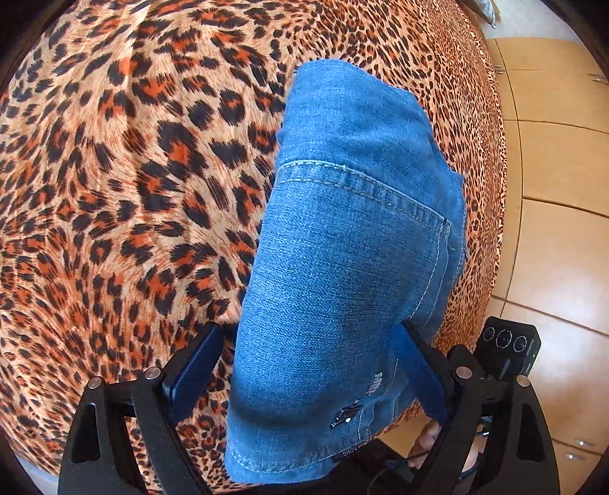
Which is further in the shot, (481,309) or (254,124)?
(481,309)

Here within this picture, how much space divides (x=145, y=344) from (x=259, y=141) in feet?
0.423

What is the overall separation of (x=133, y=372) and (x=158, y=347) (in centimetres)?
2.6

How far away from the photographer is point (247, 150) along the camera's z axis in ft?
0.363

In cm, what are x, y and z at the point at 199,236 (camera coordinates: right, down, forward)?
(-5.4, -1.2, 10.9)

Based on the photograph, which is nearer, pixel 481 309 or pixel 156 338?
pixel 156 338

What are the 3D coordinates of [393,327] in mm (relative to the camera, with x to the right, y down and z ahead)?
(49, 38, 121)

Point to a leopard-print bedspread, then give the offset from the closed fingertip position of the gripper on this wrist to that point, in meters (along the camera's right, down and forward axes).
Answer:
[133,190], offset (-0.083, -0.068, -0.045)

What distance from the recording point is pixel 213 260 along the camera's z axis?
116 millimetres

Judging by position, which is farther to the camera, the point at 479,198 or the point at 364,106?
the point at 479,198

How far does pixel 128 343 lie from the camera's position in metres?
0.096

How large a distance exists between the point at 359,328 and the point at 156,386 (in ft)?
0.294

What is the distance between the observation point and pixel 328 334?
0.308 ft

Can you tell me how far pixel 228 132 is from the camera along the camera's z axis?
0.103 meters

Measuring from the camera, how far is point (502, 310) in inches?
23.23

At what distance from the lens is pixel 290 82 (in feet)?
0.362

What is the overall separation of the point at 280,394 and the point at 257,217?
0.297ft

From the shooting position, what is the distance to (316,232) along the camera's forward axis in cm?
8.7
